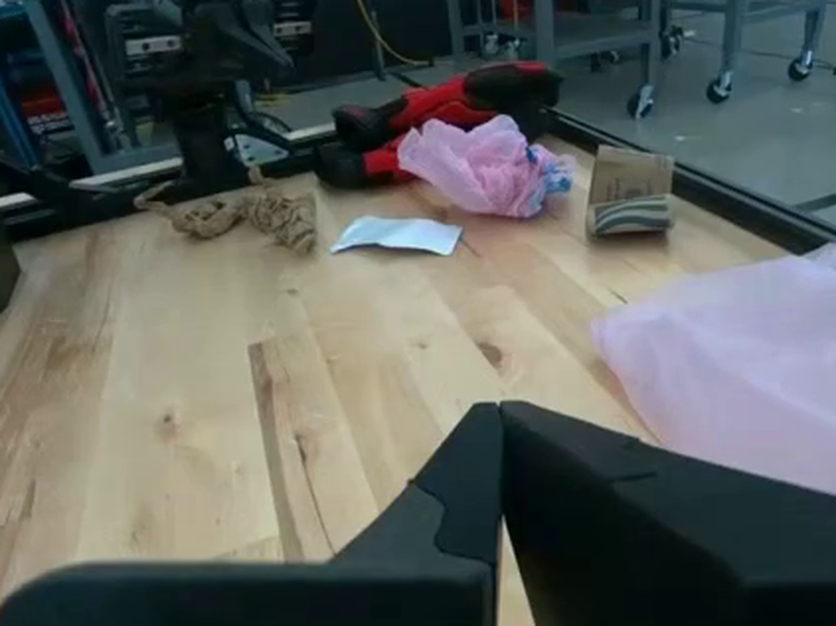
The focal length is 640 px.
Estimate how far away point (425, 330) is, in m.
0.41
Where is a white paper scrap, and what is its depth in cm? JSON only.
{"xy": [418, 234], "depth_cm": 52.7}
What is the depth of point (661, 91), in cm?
365.6
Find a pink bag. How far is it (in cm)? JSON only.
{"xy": [497, 174], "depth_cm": 51.8}
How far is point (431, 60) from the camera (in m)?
4.91
